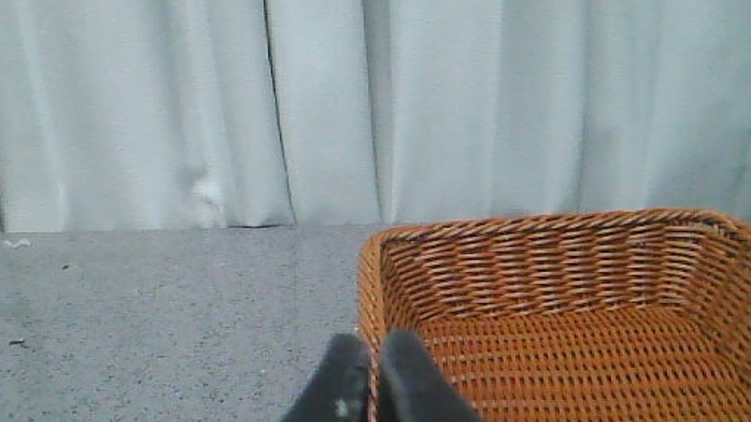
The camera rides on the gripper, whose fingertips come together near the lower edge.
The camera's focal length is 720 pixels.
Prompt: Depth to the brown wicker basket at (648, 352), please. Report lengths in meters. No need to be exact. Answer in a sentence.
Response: The brown wicker basket at (648, 352) is at a depth of 0.43 meters.

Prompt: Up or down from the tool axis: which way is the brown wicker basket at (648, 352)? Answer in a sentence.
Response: For pointing at the brown wicker basket at (648, 352), the required vertical shift in the tool frame is down.

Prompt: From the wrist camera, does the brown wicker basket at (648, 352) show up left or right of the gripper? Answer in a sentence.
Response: In the photo, the brown wicker basket at (648, 352) is found to the right of the gripper.

